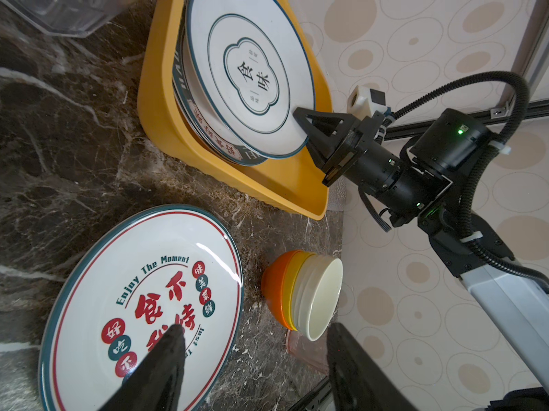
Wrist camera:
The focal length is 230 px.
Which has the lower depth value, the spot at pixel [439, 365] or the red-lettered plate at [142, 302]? red-lettered plate at [142, 302]
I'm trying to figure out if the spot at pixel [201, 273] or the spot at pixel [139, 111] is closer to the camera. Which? spot at pixel [139, 111]
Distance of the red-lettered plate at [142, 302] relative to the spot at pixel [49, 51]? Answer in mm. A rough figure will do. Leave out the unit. 195
